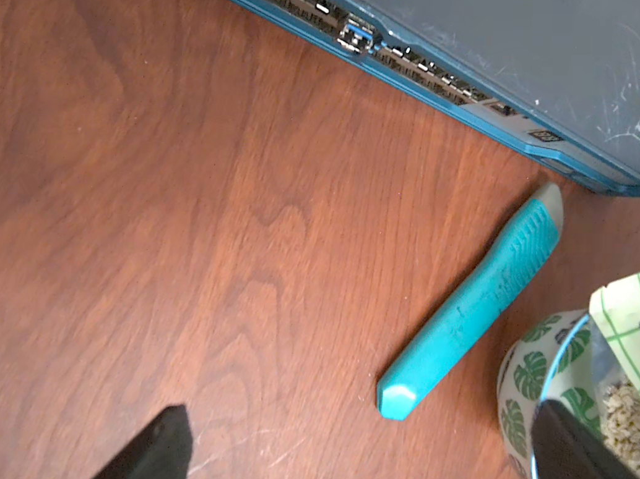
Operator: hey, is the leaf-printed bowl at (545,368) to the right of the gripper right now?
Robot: Yes
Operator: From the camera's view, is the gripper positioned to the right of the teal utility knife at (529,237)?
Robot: No
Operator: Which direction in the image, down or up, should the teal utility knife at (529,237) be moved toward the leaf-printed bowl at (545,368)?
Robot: Down
